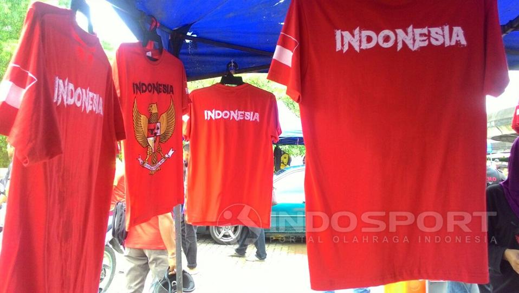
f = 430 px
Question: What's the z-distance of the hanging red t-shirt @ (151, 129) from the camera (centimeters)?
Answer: 176.8 cm.

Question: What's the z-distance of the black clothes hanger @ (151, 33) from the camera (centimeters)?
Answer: 178.6 cm.

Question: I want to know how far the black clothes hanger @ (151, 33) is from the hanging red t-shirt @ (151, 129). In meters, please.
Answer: 0.394 m.

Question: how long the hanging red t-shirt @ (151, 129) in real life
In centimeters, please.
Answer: 70.3 cm.

